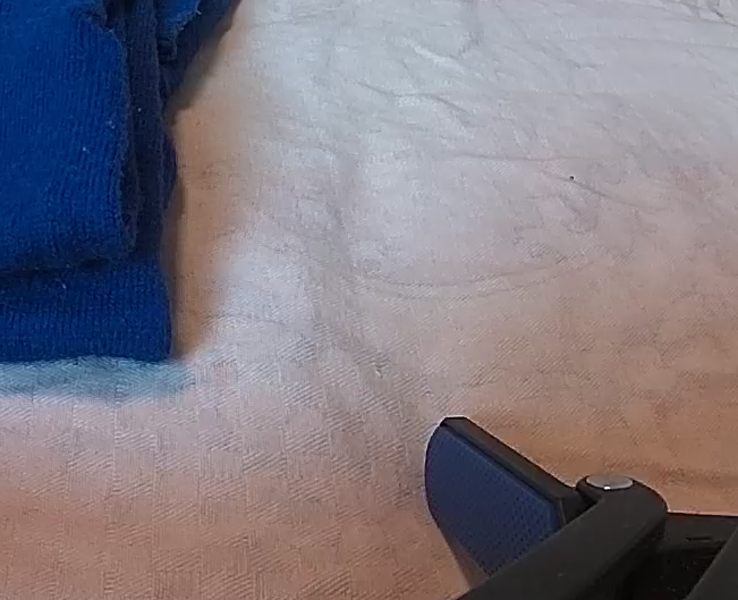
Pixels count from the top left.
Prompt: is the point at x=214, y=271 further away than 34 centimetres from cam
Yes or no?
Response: No

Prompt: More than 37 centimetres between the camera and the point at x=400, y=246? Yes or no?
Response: No

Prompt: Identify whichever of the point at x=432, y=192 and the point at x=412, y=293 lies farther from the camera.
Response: Depth comparison of the point at x=432, y=192 and the point at x=412, y=293: the farther is the point at x=432, y=192.

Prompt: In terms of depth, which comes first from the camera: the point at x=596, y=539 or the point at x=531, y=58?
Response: Measured from the camera, the closer of the point at x=596, y=539 and the point at x=531, y=58 is the point at x=596, y=539.

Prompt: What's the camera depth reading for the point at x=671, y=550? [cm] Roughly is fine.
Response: The z-distance from the camera to the point at x=671, y=550 is 9 centimetres.

